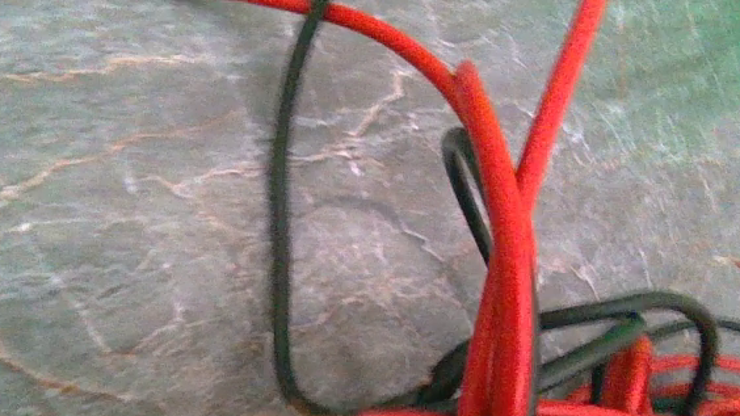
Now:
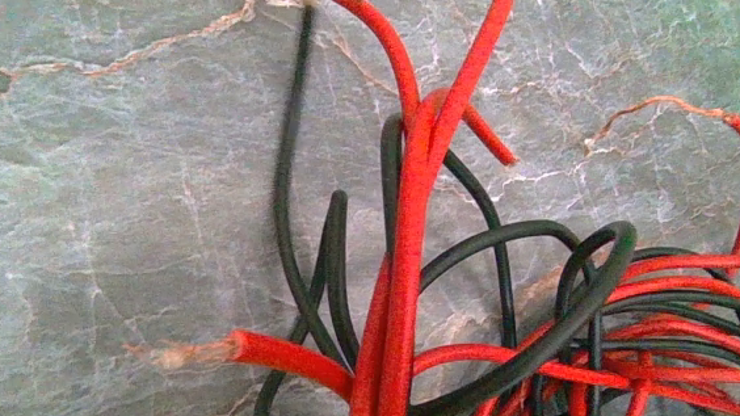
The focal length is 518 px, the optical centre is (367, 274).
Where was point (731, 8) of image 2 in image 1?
[625, 112]
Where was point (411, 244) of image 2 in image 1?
moved
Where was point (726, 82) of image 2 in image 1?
[625, 212]
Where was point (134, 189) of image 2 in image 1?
out of view
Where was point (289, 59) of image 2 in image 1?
out of view
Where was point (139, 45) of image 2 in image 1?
out of view
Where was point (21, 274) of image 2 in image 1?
out of view
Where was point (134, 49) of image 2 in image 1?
out of view
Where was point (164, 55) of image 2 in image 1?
out of view
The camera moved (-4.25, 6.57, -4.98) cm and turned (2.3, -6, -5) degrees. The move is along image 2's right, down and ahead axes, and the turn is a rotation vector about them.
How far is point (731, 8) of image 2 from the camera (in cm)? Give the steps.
Same point in image 1: (625, 112)
Lens distortion: small
With the camera's turn undone = (625, 112) rotated by (-2.3, 6, 5) degrees = (707, 152)
Shift in y = 152 - 8 = 144 px
Pixels from centre = 152 - 274 = -122 px
Depth = (focal length * move down - pixels from centre * move ahead) / shift = (518 * 6.57 - (-122) * (-4.98)) / 144 = (3403.26 - 607.56) / 144 = 2795.7 / 144 = 19.4 cm
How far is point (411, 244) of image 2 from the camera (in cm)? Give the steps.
Same point in image 1: it moved, so can't triangulate
Estimated depth ≈ 6.8 cm
